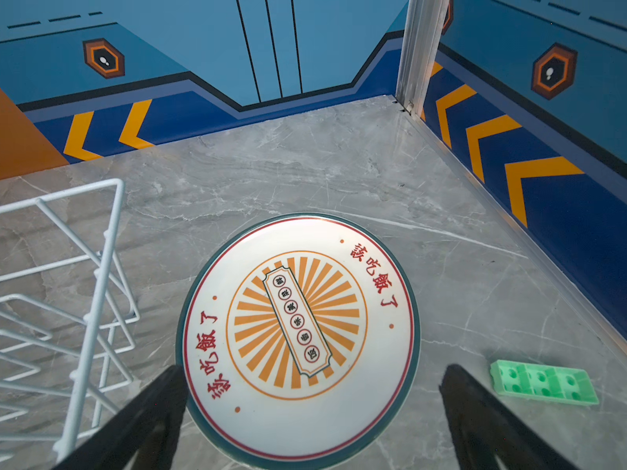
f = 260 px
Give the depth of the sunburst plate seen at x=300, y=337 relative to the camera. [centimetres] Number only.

20.3

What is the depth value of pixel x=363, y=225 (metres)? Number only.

0.297

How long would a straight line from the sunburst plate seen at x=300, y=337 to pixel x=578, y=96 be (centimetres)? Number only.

32.9

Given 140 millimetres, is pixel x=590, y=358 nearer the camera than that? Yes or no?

no

